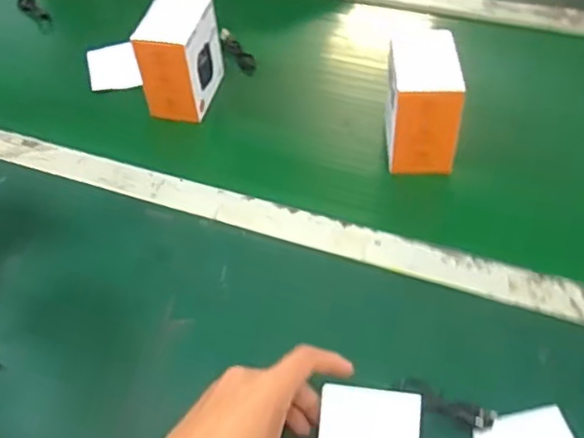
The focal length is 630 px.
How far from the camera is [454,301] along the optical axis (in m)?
0.564

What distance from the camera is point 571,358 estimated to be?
515 millimetres

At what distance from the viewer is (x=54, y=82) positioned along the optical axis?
0.792 meters

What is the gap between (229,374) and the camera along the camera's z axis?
42.1cm

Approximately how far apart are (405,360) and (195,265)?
0.207 metres

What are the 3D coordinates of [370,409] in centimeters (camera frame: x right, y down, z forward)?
(7.1, 17.2, 58.0)

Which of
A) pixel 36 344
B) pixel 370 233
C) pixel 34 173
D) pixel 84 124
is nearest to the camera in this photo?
pixel 36 344

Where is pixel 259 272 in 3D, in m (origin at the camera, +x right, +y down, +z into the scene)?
(-0.030, 0.050, 0.583)

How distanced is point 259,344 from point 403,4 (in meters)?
0.533

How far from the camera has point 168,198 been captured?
0.643 meters

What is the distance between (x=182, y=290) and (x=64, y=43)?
461mm

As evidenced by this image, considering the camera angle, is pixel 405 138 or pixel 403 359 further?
pixel 405 138

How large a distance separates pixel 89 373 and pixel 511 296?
1.206 feet

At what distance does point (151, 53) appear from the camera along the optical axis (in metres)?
0.661

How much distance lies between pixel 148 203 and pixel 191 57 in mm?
168

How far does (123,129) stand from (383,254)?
0.384 meters

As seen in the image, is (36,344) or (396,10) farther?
(396,10)

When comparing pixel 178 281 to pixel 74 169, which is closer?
pixel 178 281

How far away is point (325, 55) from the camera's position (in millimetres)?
796

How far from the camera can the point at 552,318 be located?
0.533 meters

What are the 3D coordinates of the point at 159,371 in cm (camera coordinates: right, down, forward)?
(-11.4, 13.1, 54.3)

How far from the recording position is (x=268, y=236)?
61.1cm

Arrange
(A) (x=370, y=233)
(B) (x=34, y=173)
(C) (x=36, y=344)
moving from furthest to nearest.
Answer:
(B) (x=34, y=173)
(A) (x=370, y=233)
(C) (x=36, y=344)
